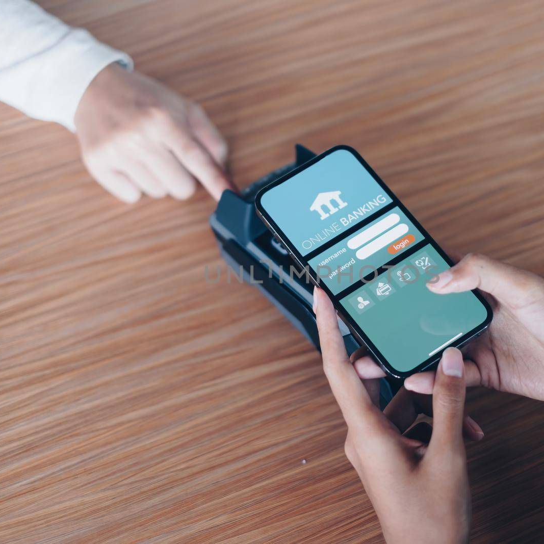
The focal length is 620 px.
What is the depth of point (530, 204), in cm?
42.1
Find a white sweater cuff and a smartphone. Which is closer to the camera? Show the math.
White sweater cuff: at (71, 76), depth ≈ 43.8 cm
Smartphone: at (371, 261), depth ≈ 35.9 cm
Compare the depths: 35.9 < 43.8
Answer: smartphone
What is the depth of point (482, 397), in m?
0.371
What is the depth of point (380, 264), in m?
0.359
